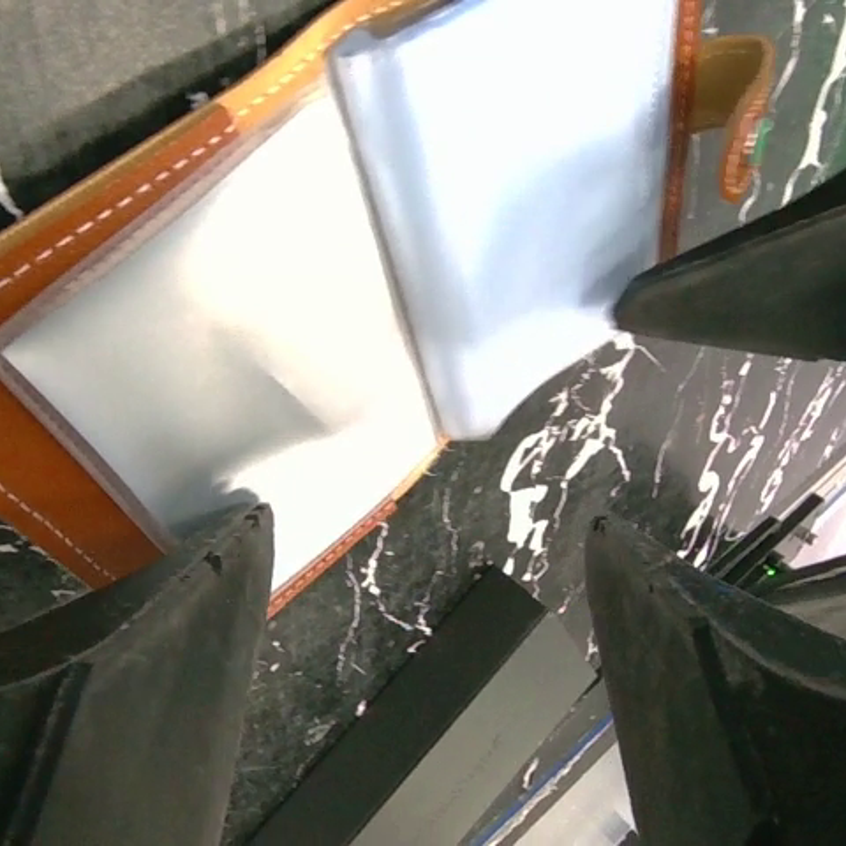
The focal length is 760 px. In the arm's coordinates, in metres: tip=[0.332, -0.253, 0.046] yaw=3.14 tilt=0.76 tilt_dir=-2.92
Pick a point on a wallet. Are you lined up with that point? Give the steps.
Wallet: at (282, 309)
Spot straight below the gripper: (358, 465)
Gap right in the image ≈ -0.012 m
Gap up in the image ≈ 0.043 m
Image right, in the arm's axes = (cos(yaw), sin(yaw)) = (cos(3.14), sin(3.14)) = (-1.000, 0.002)
Image up, in the arm's axes = (-sin(yaw), cos(yaw)) = (-0.002, -1.000)
Move = gap right · image right + gap up · image up = -0.012 · (-1.000, 0.002) + 0.043 · (-0.002, -1.000) = (0.012, -0.043) m
Target = tip + move = (0.332, -0.253) + (0.012, -0.043) = (0.344, -0.296) m
Distance to move = √(0.012² + (-0.043)²) = 0.045 m
Lined up (within 0.02 m)? 0.045 ≥ 0.02, so no
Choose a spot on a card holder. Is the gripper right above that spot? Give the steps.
Card holder: at (2, 369)
Spot straight below the gripper: (358, 465)
Gap right in the image ≈ -0.055 m
Gap up in the image ≈ 0.055 m
Image right, in the arm's axes = (cos(yaw), sin(yaw)) = (cos(3.14), sin(3.14)) = (-1.000, 0.002)
Image up, in the arm's axes = (-sin(yaw), cos(yaw)) = (-0.002, -1.000)
Move = gap right · image right + gap up · image up = -0.055 · (-1.000, 0.002) + 0.055 · (-0.002, -1.000) = (0.055, -0.055) m
Target = tip + move = (0.332, -0.253) + (0.055, -0.055) = (0.387, -0.308) m
Distance to move = √(0.055² + (-0.055)²) = 0.078 m
Lined up (within 0.02 m)? 0.078 ≥ 0.02, so no
